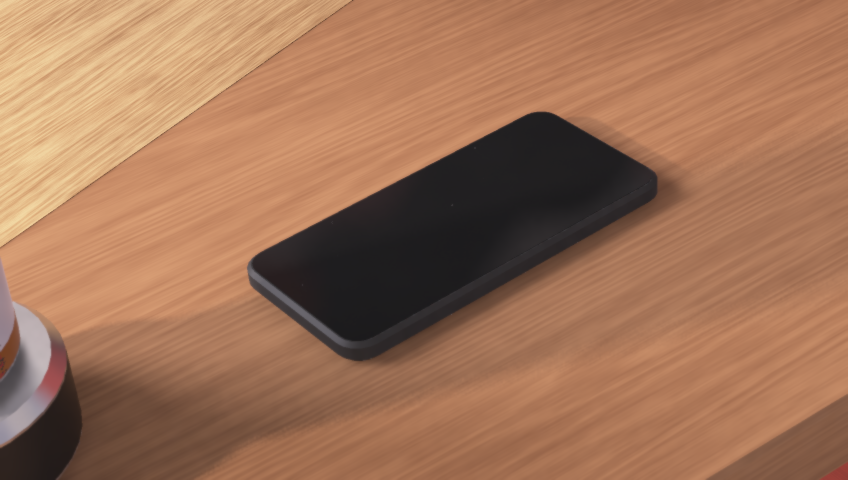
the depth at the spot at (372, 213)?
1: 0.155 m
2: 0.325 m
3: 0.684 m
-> 3
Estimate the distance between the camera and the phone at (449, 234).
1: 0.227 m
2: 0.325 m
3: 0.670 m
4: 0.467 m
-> 3
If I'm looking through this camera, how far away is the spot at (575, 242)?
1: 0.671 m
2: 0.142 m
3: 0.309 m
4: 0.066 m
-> 1
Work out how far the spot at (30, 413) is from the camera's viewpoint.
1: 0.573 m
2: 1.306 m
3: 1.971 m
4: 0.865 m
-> 1
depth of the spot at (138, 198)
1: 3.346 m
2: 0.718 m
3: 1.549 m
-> 2
